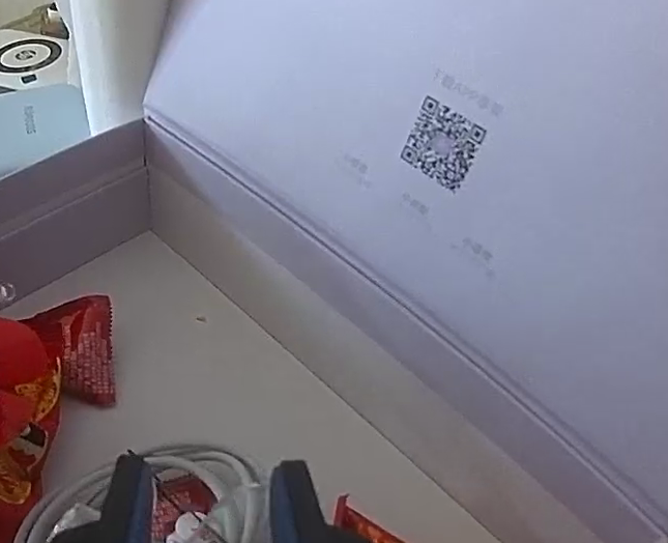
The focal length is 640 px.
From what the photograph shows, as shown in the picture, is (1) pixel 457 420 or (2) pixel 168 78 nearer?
(1) pixel 457 420

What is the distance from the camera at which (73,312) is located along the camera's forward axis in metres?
0.19

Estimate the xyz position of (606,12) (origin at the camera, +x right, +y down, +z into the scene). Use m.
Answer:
(0.063, -0.057, 0.126)

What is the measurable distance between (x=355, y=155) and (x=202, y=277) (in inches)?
3.69

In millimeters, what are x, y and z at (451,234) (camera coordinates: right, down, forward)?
(30, -9, 162)

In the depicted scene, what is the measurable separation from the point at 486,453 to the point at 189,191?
132 millimetres

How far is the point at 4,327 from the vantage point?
0.16m

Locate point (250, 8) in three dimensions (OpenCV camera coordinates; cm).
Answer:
(-2.3, -8.0, 18.2)

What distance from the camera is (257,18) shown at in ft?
0.60

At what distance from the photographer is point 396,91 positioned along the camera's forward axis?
162mm

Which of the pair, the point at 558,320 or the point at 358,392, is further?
the point at 358,392

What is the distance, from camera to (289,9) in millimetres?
175

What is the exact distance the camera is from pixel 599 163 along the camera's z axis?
13.6 cm

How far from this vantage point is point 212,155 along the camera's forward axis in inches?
8.11

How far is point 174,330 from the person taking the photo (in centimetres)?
22.2

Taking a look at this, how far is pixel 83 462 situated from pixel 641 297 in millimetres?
164

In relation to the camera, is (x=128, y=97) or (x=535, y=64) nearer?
(x=535, y=64)

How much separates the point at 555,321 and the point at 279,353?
0.10 m

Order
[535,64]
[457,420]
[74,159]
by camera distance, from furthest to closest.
[74,159] → [457,420] → [535,64]

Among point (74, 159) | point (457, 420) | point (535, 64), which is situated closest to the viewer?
point (535, 64)

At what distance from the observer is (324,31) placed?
0.557 ft

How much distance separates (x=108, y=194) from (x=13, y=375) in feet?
0.30

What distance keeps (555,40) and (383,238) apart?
7.1 cm
